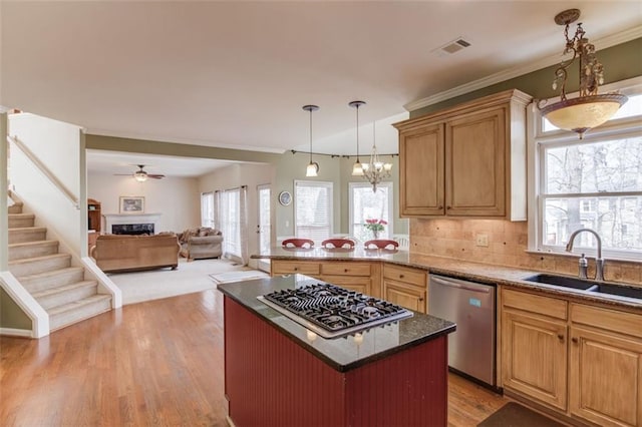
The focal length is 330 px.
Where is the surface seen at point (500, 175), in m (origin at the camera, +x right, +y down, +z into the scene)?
(1.47, -0.31, 2.69)

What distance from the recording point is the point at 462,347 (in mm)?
2686

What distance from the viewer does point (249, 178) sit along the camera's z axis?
8234mm

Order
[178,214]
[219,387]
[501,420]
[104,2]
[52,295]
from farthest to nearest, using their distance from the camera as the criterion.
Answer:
[178,214] > [52,295] > [219,387] > [501,420] > [104,2]

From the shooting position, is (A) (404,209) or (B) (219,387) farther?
(A) (404,209)

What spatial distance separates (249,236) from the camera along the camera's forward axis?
27.3 ft

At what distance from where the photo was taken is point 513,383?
2369 mm

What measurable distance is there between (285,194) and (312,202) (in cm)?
77

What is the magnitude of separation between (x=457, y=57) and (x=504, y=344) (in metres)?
2.21

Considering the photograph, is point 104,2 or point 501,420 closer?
point 104,2

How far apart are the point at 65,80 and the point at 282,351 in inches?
122

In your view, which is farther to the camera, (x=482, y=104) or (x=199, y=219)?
(x=199, y=219)

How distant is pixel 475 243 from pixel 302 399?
2413 mm

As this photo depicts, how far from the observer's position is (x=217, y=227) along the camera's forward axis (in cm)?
1047

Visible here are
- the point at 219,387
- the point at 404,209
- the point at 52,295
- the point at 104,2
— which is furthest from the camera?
the point at 52,295

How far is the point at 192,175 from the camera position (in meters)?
11.8

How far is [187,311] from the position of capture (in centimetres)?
467

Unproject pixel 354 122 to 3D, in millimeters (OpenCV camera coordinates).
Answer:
(451, -1219, 4406)

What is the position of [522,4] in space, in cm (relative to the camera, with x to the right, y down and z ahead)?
(116, -120, 189)

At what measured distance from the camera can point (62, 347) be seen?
3.48 m

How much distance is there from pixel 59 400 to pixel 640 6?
4751 millimetres

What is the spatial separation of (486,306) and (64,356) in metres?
3.94

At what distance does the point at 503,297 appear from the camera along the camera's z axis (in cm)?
240
